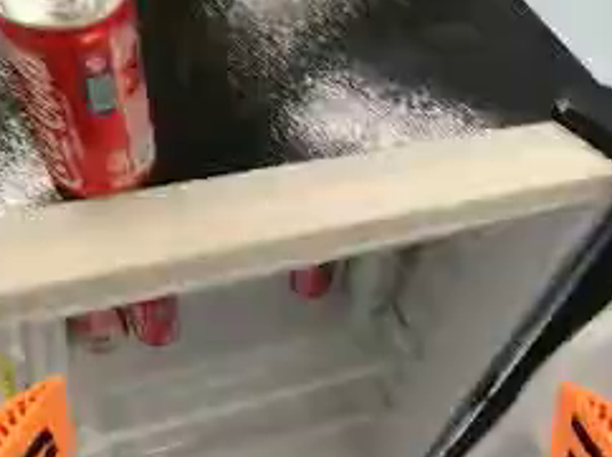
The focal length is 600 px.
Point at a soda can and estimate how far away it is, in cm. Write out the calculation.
Pixel: (74, 89)
Opposite edges: (19, 91), (139, 51)
Size in pixels = √((139 - 19)² + (91 - 51)²) = 126 px
Physical size ≈ 5.5 cm
Depth = focal length × physical size / size in pixels = 600 × 5.5 / 126 = 26.2 cm
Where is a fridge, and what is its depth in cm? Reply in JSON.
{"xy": [312, 41], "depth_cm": 41.5}
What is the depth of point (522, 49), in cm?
43.2
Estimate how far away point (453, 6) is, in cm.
45.8
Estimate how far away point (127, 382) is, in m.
0.693
